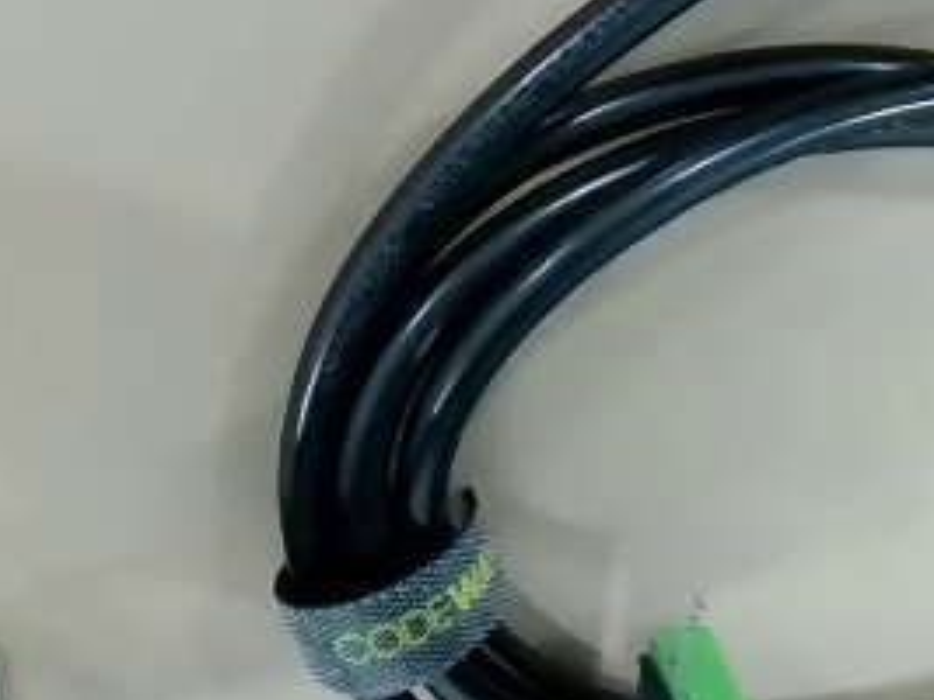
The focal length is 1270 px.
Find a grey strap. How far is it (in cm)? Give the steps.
Location: (383, 628)
Opposite edges: (310, 665), (499, 566)
Apparent size = √((499 - 310)² + (665 - 566)²) = 213 px
Physical size ≈ 2.3 cm
Depth = focal length · physical size / apparent size = 1270 · 2.3 / 213 = 13.7 cm
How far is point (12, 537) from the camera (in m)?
0.144
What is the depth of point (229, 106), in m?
0.127
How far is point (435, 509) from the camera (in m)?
0.135
